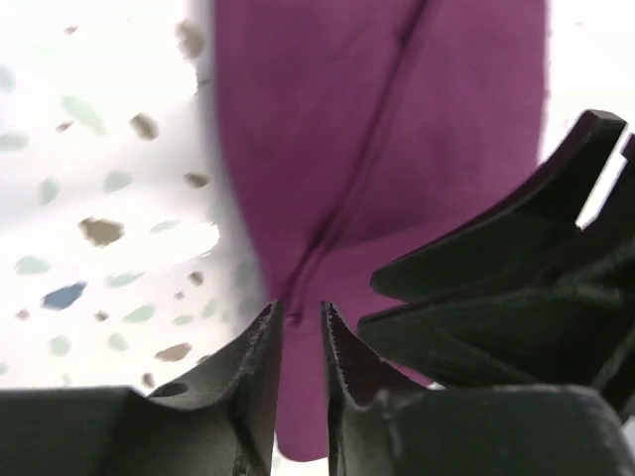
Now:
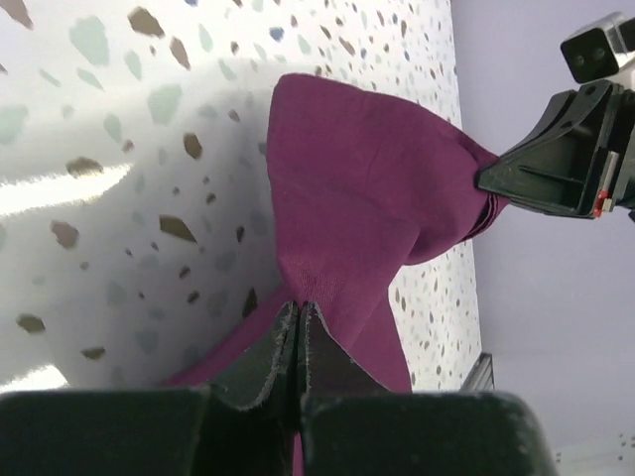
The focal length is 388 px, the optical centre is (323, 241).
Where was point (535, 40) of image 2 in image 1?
out of view
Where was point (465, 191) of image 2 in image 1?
moved
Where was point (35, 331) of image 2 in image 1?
[144, 136]
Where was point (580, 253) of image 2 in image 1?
out of view
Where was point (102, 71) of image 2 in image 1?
out of view
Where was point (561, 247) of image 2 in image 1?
out of view
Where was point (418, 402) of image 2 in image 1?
on the gripper
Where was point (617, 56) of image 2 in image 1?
out of view
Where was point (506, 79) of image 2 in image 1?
out of view
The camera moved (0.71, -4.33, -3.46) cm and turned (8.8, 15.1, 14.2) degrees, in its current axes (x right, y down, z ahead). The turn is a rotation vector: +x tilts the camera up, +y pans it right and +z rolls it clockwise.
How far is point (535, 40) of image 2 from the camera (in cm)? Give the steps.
Same point in image 1: out of view, so can't triangulate
Depth ≈ 65.7 cm
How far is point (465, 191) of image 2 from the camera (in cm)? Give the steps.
Same point in image 1: it moved, so can't triangulate
Depth ≈ 27.3 cm
